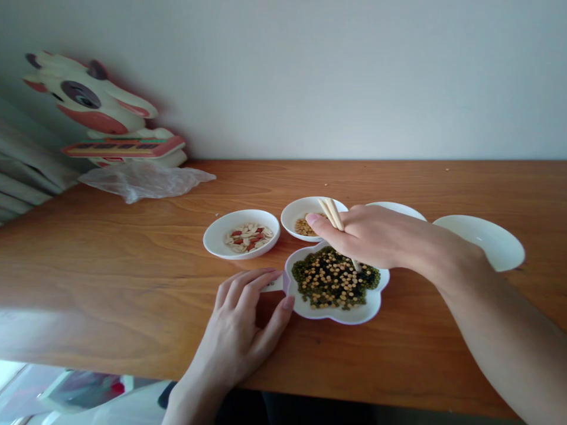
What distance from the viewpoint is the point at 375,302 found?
209mm

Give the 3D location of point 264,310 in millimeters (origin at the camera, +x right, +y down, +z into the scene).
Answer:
(-24, 172, 250)

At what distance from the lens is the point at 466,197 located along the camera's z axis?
0.334 meters

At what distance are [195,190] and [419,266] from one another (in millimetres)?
535

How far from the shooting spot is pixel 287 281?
0.824 ft

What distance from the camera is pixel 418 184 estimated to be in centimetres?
39.0

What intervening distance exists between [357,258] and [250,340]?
6.52 inches

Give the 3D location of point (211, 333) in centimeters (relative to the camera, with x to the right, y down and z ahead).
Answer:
(-7.6, 17.5, 21.7)

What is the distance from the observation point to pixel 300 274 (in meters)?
0.277

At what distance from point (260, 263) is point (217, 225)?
11.0 cm

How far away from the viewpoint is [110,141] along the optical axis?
60.3 cm

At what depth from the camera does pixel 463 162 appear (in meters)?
0.428

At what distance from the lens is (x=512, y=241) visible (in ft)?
0.645

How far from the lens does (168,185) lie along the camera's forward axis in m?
0.518

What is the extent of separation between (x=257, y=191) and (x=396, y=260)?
39.3 cm

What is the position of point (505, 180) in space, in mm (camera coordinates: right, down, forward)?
(534, -104, 348)

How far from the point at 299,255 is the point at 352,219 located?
6.45 inches
